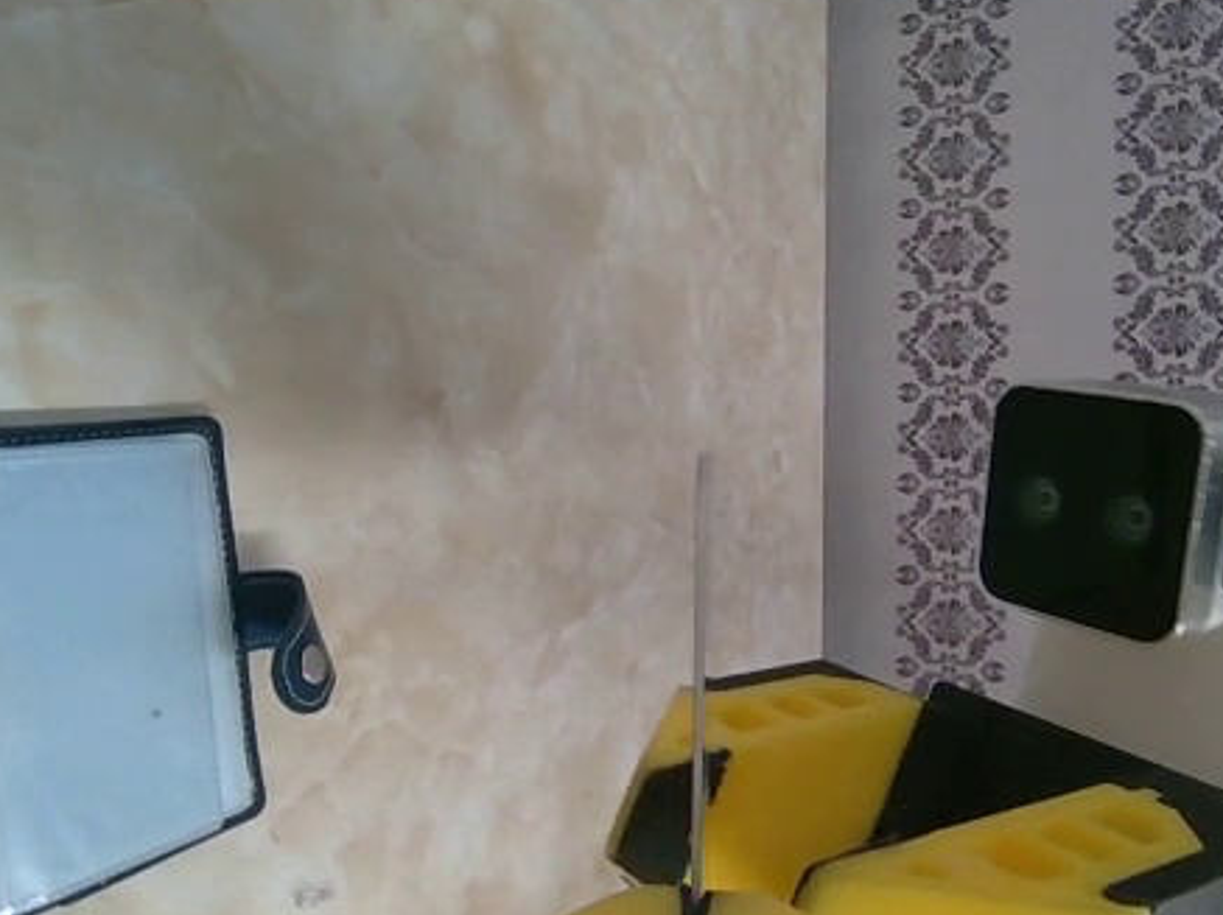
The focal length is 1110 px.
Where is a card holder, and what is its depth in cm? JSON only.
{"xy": [43, 622], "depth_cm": 22.9}
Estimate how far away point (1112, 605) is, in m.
0.187
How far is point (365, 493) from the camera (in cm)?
32.8
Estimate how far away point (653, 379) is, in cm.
48.9
